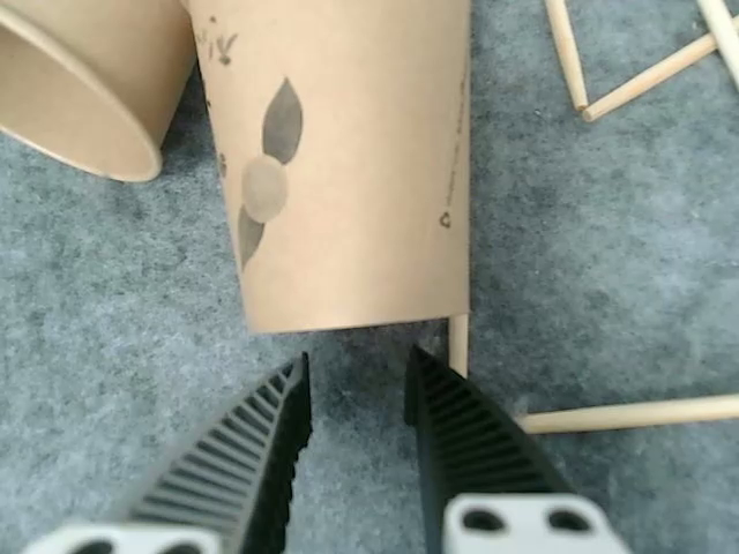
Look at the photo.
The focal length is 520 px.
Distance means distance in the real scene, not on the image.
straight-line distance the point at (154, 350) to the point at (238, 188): 0.065 metres
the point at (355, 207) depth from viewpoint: 0.085 metres
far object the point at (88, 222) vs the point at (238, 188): the point at (88, 222)
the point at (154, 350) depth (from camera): 0.139 metres
